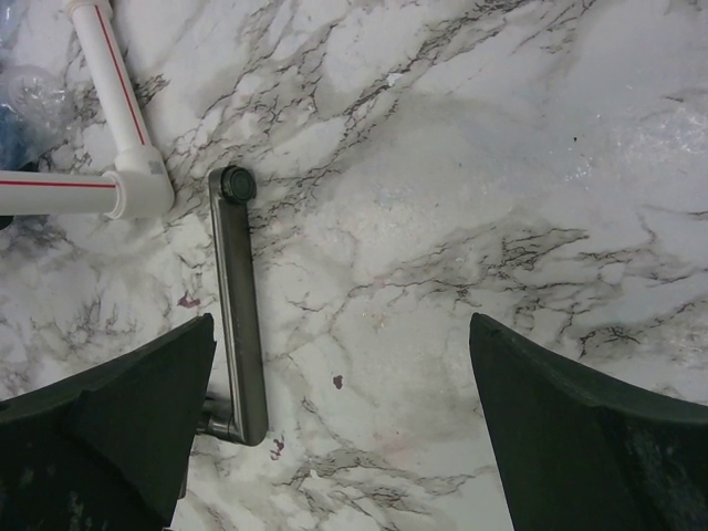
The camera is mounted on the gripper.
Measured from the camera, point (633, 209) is 19.2 cm away.
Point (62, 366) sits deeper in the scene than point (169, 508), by 35.1 cm.
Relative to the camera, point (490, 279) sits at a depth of 22.7 cm.
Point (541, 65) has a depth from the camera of 20.3 cm.
